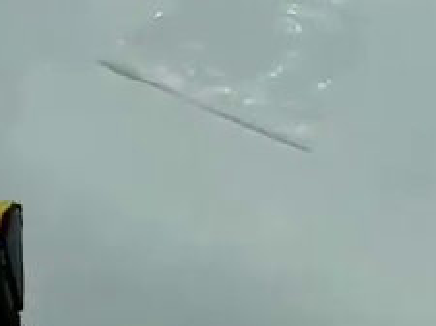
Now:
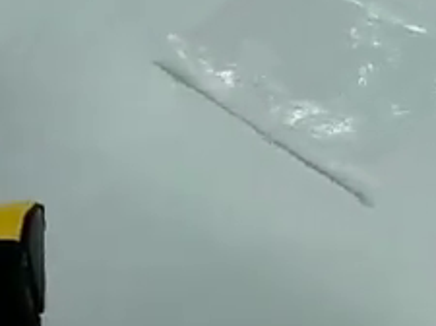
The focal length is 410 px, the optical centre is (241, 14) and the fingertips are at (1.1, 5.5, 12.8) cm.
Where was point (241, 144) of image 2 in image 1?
[189, 118]
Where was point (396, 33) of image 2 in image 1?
[314, 25]
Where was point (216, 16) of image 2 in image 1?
[151, 21]
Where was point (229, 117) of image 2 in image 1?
[174, 99]
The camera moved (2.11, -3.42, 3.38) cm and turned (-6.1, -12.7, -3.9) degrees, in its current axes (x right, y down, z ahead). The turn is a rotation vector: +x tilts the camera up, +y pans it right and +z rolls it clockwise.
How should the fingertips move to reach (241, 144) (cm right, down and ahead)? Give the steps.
Same point in image 1: (189, 118)
Lens distortion: small
Without the rotation = (189, 118) rotated by (6.1, 12.7, 3.9) degrees = (275, 71)
Disparity in y = 71 - 144 = -73 px
Pixels from centre = 71 - 14 = 57 px
Depth = (focal length * move down - pixels from centre * move ahead) / disparity = (410 * (-3.42) - 57 * 3.38) / (-73) = (-1402.2 - 192.66) / (-73) = -1594.86 / (-73) = 21.8 cm
Right of the camera ~ 0.0 cm
Down from the camera ~ 7.2 cm
Offset = (right, down, depth) - fingertips = (0.0, 7.2, 21.8) - (1.1, 5.5, 12.8) = (-1.1, 1.7, 9.0) cm
Between the fingers? no
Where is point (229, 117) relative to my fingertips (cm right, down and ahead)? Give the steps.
Same point in image 1: (174, 99)
Lens distortion: small
Without the rotation = (174, 99) rotated by (6.1, 12.7, 3.9) degrees = (262, 52)
Disparity in y = 52 - 117 = -65 px
Pixels from centre = 52 - 14 = 38 px
Depth = (focal length * move down - pixels from centre * move ahead) / disparity = (410 * (-3.42) - 38 * 3.38) / (-65) = (-1402.2 - 128.44) / (-65) = -1530.64 / (-65) = 23.5 cm
Right of the camera = (x - centre x) * depth / focal length = (229 - 241) * 23.5 / 410 = -0.7 cm
Down from the camera = (y - centre y) * depth / focal length = (117 - 14) * 23.5 / 410 = 5.9 cm
Offset = (right, down, depth) - fingertips = (-0.7, 5.9, 23.5) - (1.1, 5.5, 12.8) = (-1.8, 0.4, 10.7) cm
Between the fingers? no
